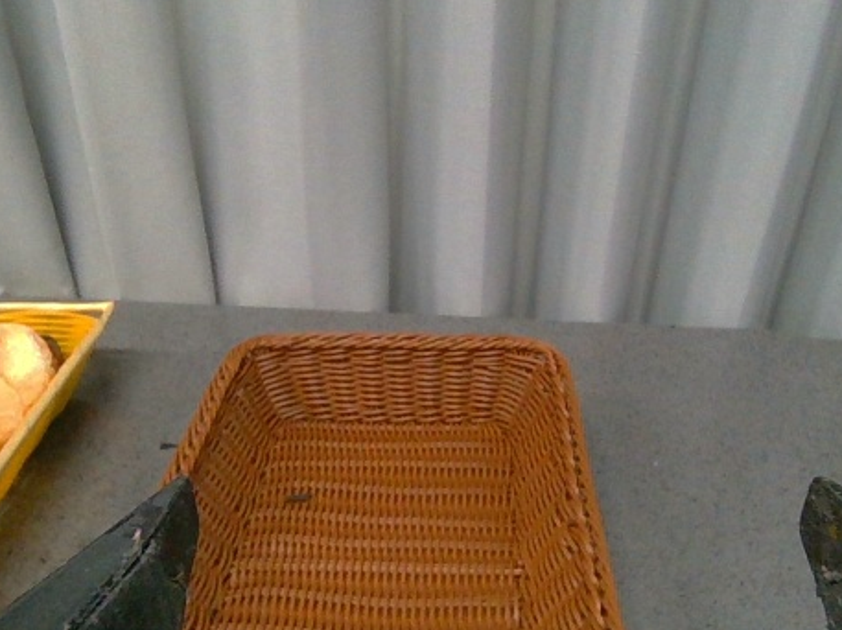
lateral correction for the brown basket at <406, 590> = left
the brown basket at <406, 590> up/down from approach axis (gripper frame) (metres; use signs: + is down) = +0.268
the brown basket at <406, 590> along-axis distance ahead of gripper (metres) = 0.212
